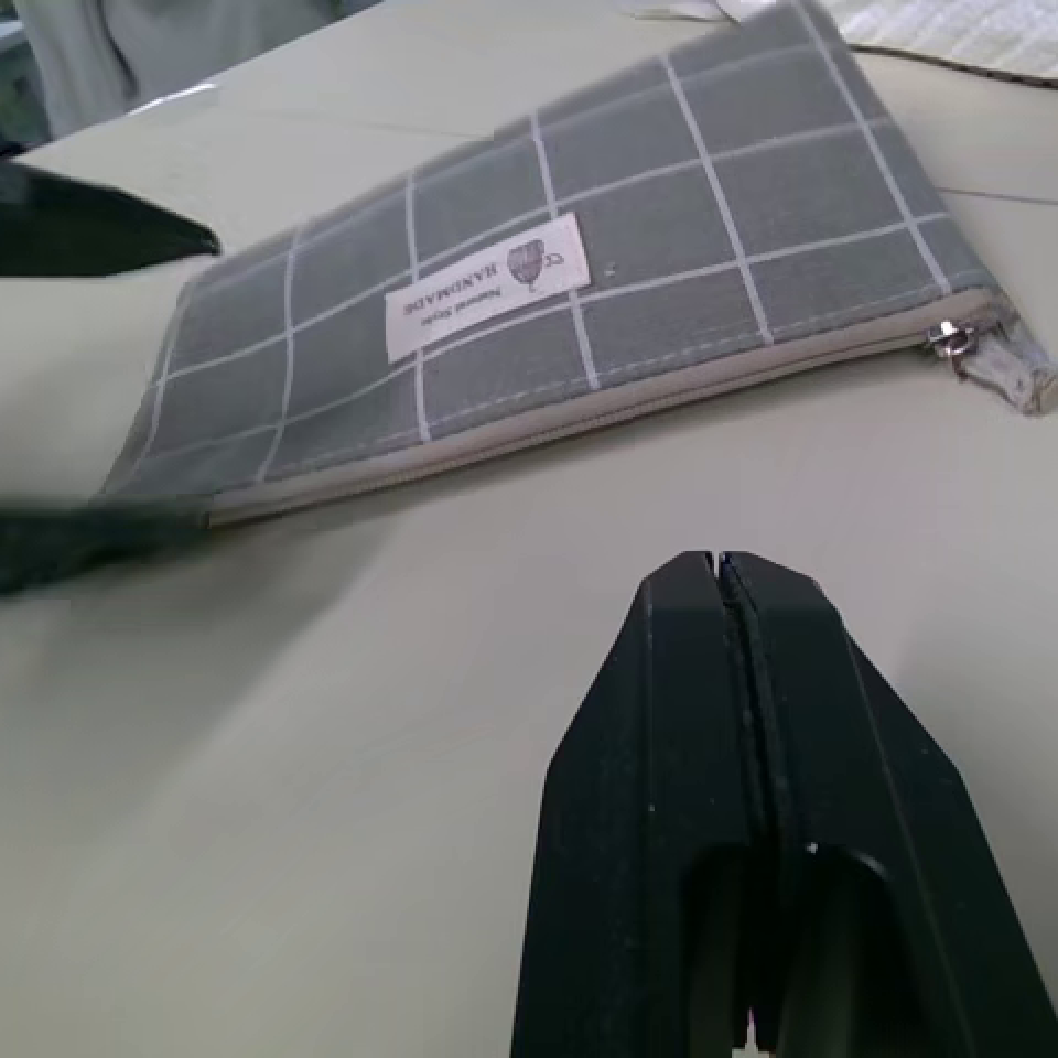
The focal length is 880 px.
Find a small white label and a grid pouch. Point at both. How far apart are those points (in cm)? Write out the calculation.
Small white label: pixel (534, 265), depth ≈ 21.4 cm
Grid pouch: pixel (715, 221), depth ≈ 20.6 cm
Gap in the image plane ≈ 4.4 cm
Depth gap = 21.4 - 20.6 = 0.8 cm
Distance = √(gap in the image plane² + depth gap²) = √(4.4² + 0.8²) = 4.5 cm
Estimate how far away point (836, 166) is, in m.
0.208
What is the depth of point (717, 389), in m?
0.193
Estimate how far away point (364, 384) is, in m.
0.215
